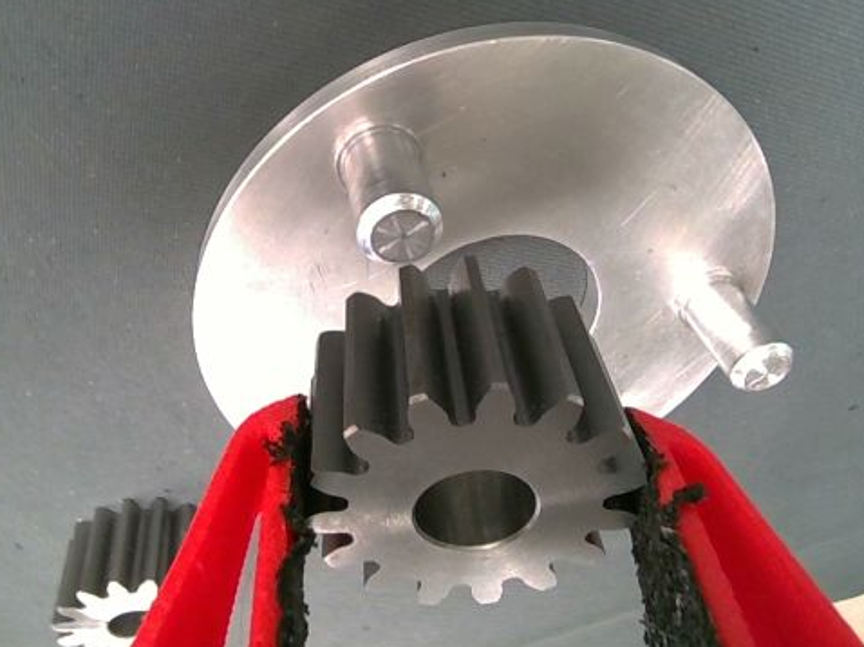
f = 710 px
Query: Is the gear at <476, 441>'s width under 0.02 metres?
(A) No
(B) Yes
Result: A
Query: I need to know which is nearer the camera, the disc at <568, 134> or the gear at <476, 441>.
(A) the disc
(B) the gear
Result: B
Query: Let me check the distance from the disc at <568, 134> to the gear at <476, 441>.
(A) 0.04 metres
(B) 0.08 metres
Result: B
